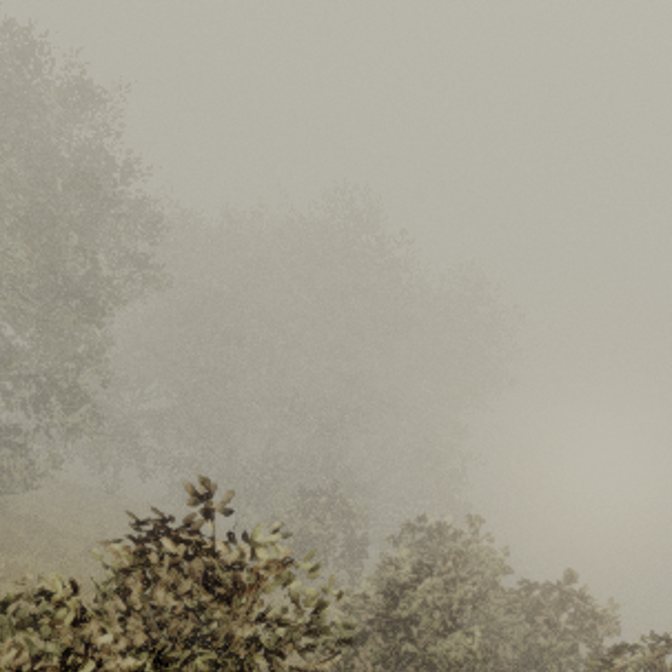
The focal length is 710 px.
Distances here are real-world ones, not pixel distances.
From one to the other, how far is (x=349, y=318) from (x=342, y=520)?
1344 centimetres

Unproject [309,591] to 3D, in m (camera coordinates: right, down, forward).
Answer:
(-0.18, 1.83, 4.84)

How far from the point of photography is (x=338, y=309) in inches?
1329

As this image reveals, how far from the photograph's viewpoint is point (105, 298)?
60.9 feet

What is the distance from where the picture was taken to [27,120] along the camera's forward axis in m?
19.1

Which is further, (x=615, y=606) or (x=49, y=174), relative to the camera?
(x=49, y=174)

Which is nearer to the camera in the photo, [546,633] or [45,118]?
[546,633]

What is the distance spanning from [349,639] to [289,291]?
29344 mm

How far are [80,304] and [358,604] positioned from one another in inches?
441

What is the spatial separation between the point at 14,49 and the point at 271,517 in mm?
13427

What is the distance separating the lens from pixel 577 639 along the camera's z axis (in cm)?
1266

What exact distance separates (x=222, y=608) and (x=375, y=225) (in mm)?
30856

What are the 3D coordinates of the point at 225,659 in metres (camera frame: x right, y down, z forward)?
(-0.79, 2.35, 4.88)

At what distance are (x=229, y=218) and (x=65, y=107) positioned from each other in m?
17.0

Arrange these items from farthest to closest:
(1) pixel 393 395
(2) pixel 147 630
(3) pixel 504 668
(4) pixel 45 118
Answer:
(1) pixel 393 395
(4) pixel 45 118
(3) pixel 504 668
(2) pixel 147 630

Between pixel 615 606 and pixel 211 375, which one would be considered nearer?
pixel 615 606

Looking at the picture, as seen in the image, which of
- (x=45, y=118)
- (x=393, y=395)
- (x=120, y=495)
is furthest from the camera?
(x=393, y=395)

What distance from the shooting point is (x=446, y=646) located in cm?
938

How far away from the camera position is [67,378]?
57.8 ft

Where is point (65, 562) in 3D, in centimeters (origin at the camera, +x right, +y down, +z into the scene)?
(-539, 462, 1417)

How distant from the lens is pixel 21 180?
17834 millimetres
